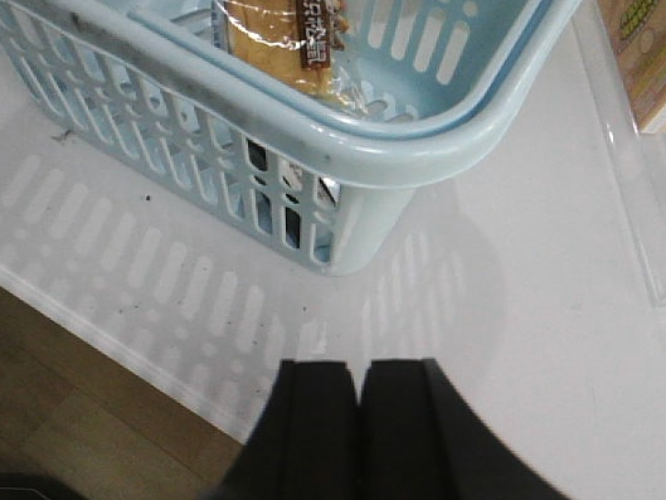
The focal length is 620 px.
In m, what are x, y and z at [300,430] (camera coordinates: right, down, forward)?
(-0.005, 0.027, 0.092)

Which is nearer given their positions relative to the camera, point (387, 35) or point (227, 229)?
point (227, 229)

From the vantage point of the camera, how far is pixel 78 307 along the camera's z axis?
372mm

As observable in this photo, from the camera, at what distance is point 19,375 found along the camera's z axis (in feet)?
3.75

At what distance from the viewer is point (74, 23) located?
23.4cm

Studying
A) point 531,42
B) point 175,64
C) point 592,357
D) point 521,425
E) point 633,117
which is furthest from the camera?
point 633,117

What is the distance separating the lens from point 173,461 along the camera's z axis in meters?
1.10

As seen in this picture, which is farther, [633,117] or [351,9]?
[633,117]

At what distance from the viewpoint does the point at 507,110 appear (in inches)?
9.13

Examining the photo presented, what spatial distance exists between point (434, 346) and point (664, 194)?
22.0 centimetres

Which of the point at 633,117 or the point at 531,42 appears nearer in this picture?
the point at 531,42

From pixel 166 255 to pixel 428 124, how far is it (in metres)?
0.23

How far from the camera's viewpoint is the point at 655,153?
0.47 meters

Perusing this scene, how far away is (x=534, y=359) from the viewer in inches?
15.26

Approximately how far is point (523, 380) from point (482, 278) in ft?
0.23

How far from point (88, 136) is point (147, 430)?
83.7 centimetres

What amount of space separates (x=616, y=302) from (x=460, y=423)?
1.191 ft

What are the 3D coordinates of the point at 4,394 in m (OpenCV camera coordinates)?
(-0.581, 0.256, 1.126)

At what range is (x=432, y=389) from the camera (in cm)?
10.1

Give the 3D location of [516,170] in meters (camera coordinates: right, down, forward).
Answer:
(0.135, -0.058, 0.453)

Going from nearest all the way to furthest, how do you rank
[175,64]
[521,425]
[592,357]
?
[175,64], [521,425], [592,357]

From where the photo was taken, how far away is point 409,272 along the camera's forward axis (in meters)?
0.41

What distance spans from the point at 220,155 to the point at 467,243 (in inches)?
7.45
